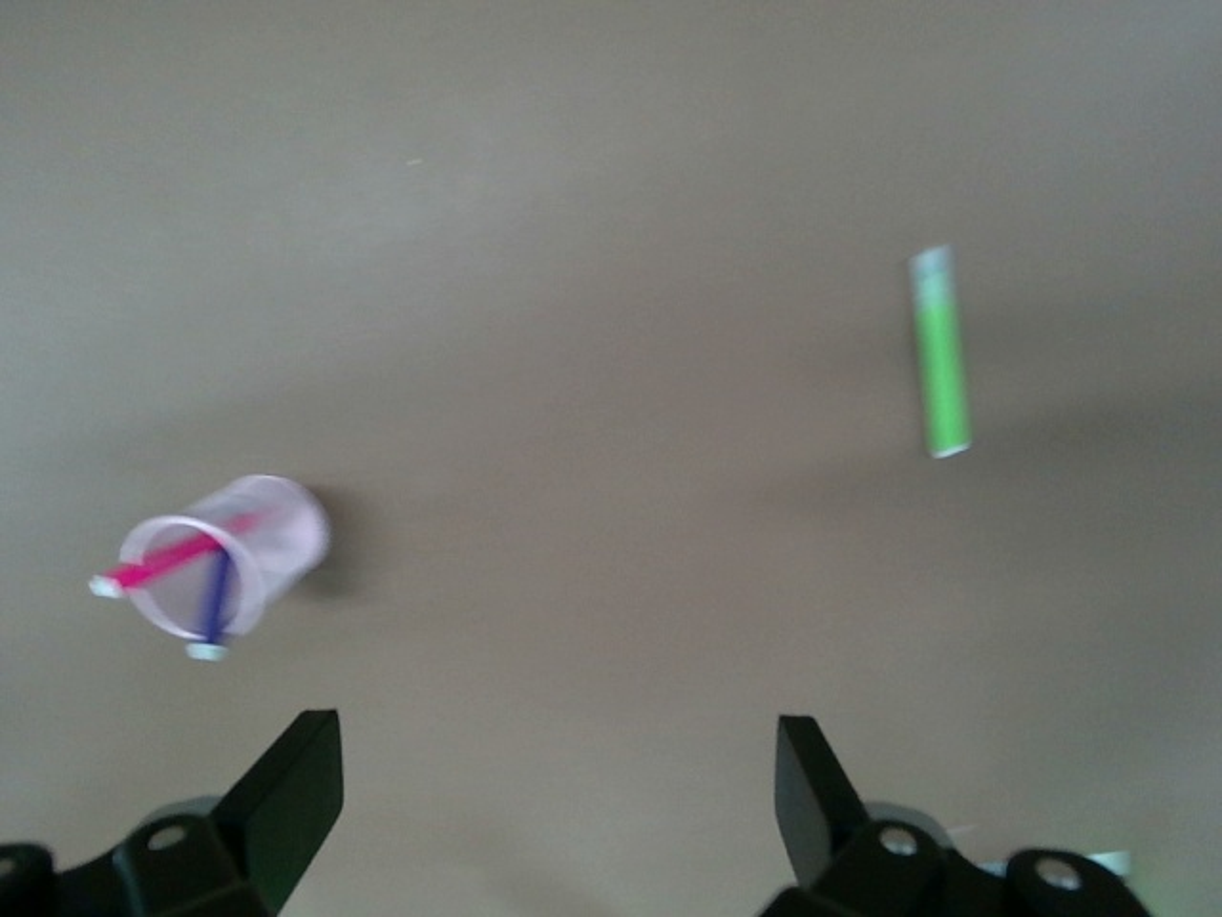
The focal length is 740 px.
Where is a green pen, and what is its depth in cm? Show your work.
Pixel: (940, 348)
Edge pixels: (930, 248), (950, 455)
Size in the image = √((950 − 930)² + (455 − 248)²) = 208 px
True size ≈ 13.5 cm
Depth = focal length × true size / size in the image = 740 × 13.5 / 208 = 48.0 cm
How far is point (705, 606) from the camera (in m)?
0.552
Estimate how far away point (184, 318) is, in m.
0.528
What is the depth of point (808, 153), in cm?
44.8
